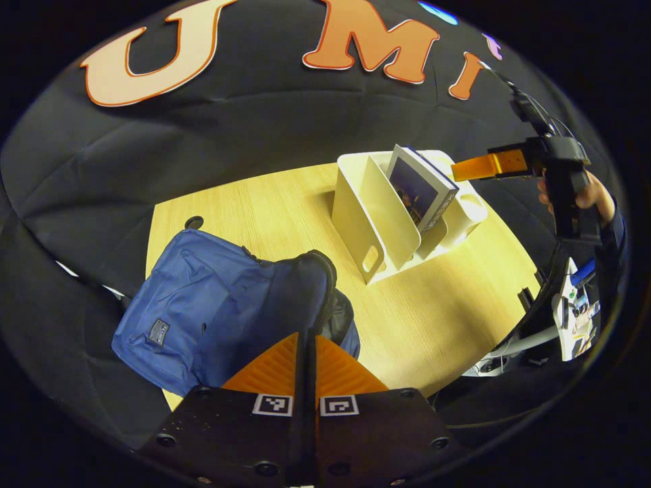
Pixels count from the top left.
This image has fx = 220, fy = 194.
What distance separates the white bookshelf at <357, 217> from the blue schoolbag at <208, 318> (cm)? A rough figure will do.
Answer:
It comes to 34cm.
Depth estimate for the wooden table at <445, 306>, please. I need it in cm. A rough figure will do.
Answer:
Roughly 44cm.
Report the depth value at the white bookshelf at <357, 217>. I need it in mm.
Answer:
423mm.
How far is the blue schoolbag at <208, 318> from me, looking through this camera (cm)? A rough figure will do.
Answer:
About 29cm from the camera.
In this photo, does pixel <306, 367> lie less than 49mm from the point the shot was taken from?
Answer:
no
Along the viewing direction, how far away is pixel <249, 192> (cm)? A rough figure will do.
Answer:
It's about 60cm away.
